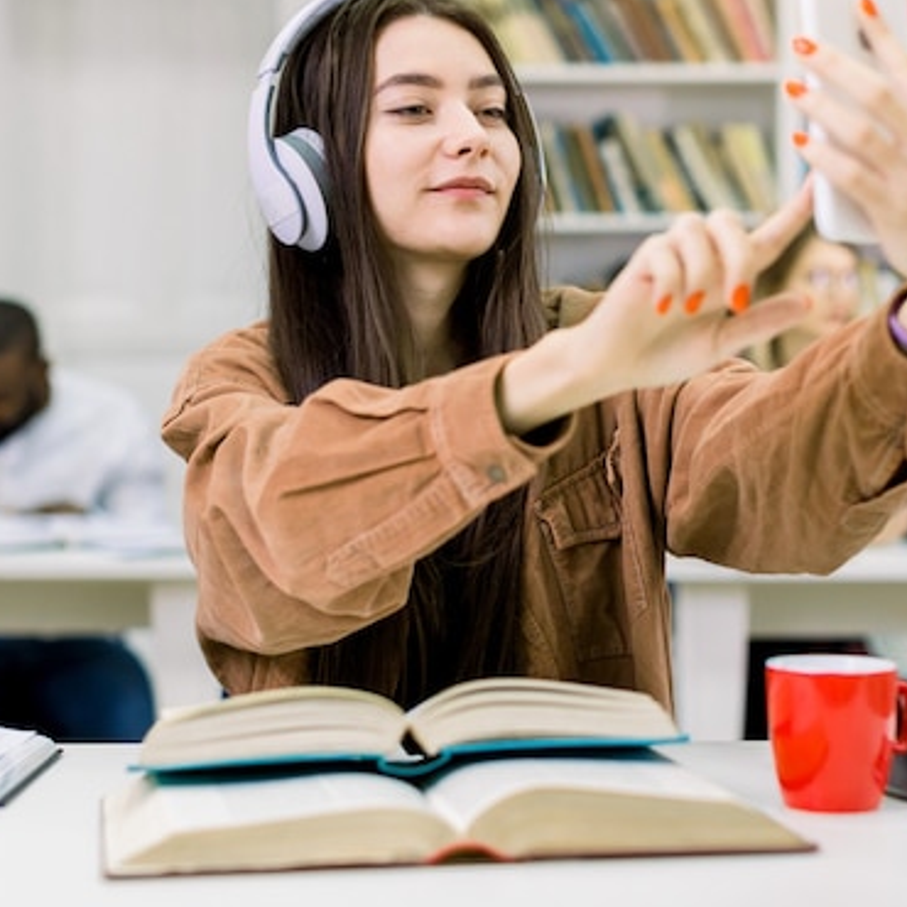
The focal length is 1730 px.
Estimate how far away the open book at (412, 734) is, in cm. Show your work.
Opposite edges: (143, 742), (671, 717)
Real size ≈ 30.1 cm
Size in the image = √((671 - 143)² + (742 - 717)²) = 529 px
Depth = focal length × real size / size in the image = 1730 × 30.1 / 529 = 98.4 cm
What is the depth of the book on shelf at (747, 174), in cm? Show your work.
Opposite edges: (735, 122), (764, 214)
Real size ≈ 22.9 cm
Size in the image = √((764 - 735)² + (214 - 122)²) = 96 px
Depth = focal length × real size / size in the image = 1730 × 22.9 / 96 = 412.7 cm
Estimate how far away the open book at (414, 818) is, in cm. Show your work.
Opposite edges: (99, 836), (759, 809)
Real size ≈ 33.7 cm
Size in the image = √((759 - 99)² + (836 - 809)²) = 661 px
Depth = focal length × real size / size in the image = 1730 × 33.7 / 661 = 88.2 cm
